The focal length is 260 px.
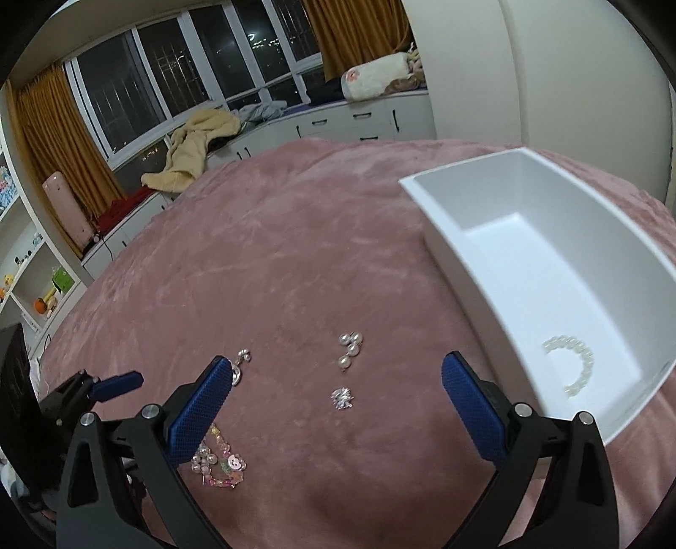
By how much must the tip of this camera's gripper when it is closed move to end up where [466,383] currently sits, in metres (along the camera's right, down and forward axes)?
(0.048, 0.002, -0.045)

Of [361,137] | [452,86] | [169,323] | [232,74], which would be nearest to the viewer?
[169,323]

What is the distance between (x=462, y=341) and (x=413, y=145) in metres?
0.52

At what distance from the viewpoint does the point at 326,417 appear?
0.673 feet

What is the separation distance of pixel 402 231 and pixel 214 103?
2.60 meters

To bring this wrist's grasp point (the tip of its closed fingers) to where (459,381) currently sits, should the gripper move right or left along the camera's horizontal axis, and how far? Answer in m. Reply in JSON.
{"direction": "right", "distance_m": 0.048}

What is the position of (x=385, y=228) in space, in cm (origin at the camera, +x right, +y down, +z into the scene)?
(6.7, -7.4, 35.5)

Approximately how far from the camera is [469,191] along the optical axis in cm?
27.0

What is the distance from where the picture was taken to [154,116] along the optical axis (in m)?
1.47

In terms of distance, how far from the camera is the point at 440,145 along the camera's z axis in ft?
1.65

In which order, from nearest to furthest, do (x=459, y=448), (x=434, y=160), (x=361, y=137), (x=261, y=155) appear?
1. (x=459, y=448)
2. (x=434, y=160)
3. (x=261, y=155)
4. (x=361, y=137)

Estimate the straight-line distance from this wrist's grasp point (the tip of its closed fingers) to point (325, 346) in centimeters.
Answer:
13.2

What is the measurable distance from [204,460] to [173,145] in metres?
2.27

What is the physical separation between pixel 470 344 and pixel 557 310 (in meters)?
0.11

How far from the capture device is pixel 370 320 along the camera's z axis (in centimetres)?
26.0

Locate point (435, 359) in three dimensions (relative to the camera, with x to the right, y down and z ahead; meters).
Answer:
(0.084, 0.068, 0.207)

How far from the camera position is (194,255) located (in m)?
0.44

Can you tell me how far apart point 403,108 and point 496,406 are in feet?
5.05

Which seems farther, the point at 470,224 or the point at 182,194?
the point at 182,194

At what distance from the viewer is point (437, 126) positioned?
0.91 meters

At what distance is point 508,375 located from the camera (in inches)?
5.54

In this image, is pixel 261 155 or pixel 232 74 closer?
pixel 261 155

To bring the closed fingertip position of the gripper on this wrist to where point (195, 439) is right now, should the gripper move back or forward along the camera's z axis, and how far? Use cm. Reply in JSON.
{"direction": "back", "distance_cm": 6.0}

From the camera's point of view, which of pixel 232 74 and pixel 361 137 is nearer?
pixel 361 137

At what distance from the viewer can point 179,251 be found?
455 mm

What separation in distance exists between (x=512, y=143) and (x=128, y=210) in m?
2.08

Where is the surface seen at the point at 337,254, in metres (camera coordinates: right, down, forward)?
(-0.001, -0.036, 0.346)
